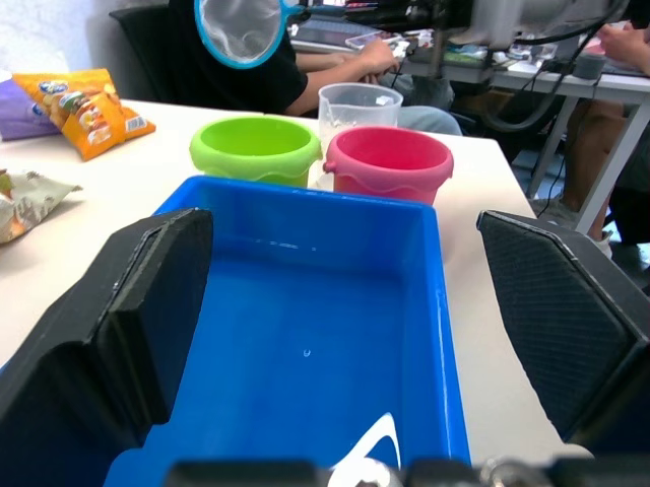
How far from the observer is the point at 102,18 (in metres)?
0.897

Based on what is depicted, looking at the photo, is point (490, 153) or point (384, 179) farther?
point (490, 153)

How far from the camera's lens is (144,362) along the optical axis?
6.2 centimetres

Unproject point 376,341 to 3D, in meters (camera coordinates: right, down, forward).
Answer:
(0.036, 0.068, 0.274)

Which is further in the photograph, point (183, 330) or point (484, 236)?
point (484, 236)

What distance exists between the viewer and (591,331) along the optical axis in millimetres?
62

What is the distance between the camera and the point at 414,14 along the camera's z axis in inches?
13.13

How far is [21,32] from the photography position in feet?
2.344

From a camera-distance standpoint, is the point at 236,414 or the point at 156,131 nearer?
the point at 236,414

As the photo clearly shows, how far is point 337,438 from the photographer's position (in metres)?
0.219

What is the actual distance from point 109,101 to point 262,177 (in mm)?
360

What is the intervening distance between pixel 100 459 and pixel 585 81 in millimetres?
1252

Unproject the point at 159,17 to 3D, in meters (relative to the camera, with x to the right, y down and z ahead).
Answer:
(-0.372, -0.511, 0.903)

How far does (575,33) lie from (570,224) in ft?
4.132

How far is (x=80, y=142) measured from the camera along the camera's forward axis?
528 millimetres

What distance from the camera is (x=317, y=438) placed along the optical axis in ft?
0.718

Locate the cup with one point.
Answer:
[360,105]

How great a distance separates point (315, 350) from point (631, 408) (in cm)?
21.8
